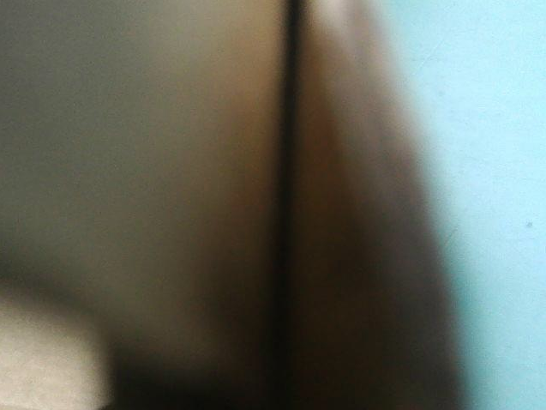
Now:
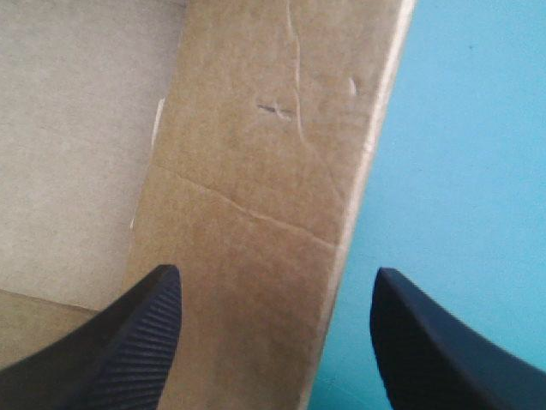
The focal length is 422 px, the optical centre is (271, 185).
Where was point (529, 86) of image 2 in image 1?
out of view
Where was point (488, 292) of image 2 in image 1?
out of view
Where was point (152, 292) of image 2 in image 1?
on the gripper
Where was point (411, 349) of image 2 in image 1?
on the gripper
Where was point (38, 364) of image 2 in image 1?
on the gripper
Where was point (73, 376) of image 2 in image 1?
on the gripper
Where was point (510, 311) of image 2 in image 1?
out of view
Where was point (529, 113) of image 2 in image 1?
out of view
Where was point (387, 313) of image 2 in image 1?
on the gripper
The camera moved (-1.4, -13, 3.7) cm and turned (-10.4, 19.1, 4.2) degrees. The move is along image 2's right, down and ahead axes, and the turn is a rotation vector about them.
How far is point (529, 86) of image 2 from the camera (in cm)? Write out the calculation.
In image 1: out of view, so can't triangulate
Depth ≈ 21.1 cm
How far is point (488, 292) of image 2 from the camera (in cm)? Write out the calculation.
In image 1: out of view, so can't triangulate
Depth ≈ 22.0 cm
